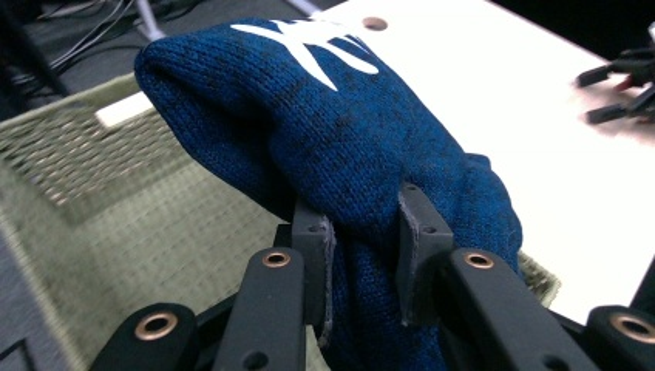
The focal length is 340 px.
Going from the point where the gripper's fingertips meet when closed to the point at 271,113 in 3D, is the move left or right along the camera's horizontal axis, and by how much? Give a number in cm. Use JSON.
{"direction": "left", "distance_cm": 2.4}

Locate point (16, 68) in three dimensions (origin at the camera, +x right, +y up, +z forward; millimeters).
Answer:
(-1319, 495, 1412)

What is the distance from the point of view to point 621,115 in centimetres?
46.7

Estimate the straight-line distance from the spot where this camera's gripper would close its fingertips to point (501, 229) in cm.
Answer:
5.4

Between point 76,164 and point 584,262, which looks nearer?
point 76,164

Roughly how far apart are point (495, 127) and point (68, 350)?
1.698 ft

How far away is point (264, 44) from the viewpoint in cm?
9.1

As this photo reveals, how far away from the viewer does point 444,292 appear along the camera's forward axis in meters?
0.074

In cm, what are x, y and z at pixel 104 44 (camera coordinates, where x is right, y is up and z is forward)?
(-104.6, 66.4, 155.8)

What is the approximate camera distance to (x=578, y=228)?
0.400 metres

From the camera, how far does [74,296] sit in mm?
246

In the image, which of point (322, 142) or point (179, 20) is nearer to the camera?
point (322, 142)

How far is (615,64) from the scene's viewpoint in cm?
50.5

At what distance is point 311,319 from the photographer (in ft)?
0.267

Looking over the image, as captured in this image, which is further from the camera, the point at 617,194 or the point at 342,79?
the point at 617,194

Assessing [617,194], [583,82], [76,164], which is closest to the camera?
[76,164]

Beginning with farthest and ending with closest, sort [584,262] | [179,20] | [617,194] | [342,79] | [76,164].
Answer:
[179,20] > [617,194] > [584,262] > [76,164] > [342,79]

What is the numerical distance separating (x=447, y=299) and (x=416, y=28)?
2.078ft

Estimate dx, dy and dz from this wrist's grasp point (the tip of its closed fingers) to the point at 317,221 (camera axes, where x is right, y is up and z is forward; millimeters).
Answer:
(-12, -2, -30)

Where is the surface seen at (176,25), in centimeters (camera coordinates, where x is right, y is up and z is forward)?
(-76.0, 80.8, 168.0)

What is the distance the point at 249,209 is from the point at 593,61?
647 mm

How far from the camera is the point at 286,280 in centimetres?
6.5

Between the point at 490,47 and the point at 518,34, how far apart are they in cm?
8.0

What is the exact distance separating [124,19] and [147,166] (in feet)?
5.597

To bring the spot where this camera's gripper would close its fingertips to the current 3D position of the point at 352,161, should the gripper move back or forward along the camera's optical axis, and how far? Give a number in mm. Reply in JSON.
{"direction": "back", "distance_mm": 26}

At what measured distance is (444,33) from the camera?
605 millimetres

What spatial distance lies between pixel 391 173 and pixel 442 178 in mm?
39
